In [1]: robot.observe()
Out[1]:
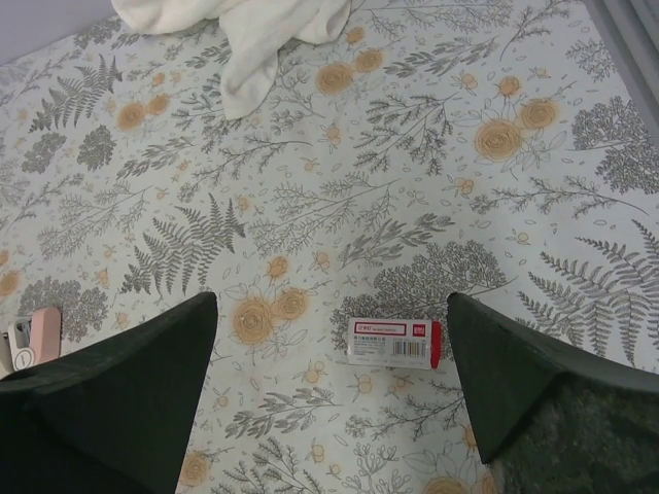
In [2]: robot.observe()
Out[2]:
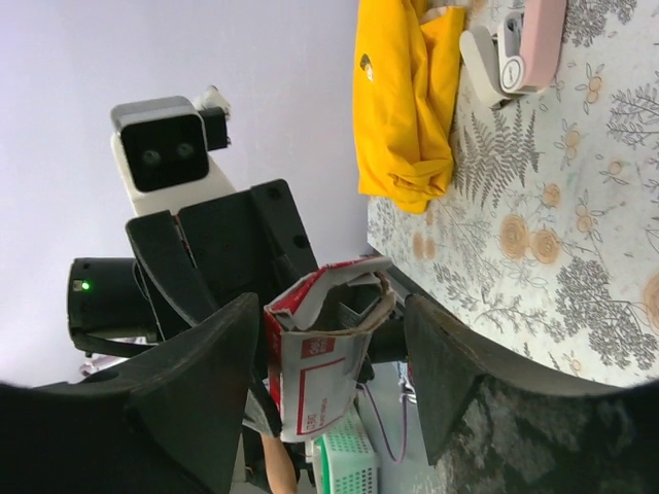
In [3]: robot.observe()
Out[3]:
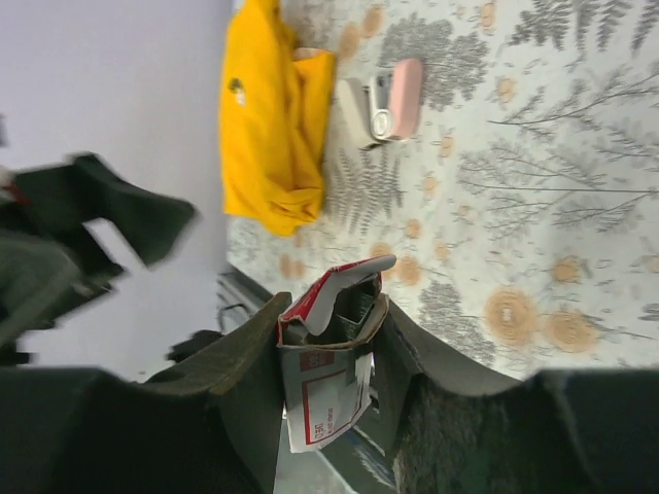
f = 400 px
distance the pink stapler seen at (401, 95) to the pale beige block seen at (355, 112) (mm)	47
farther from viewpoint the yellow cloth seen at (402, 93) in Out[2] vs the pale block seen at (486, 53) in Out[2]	yellow cloth
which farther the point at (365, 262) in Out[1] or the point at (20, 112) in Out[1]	point at (20, 112) in Out[1]
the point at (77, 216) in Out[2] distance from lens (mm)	754
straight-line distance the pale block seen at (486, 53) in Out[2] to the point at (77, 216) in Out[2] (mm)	751
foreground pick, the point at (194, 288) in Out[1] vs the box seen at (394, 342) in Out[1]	box seen at (394, 342) in Out[1]
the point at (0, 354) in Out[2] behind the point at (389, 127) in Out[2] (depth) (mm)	363
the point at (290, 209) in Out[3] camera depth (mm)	442
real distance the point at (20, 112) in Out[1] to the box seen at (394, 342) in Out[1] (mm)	606
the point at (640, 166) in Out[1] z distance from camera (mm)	321
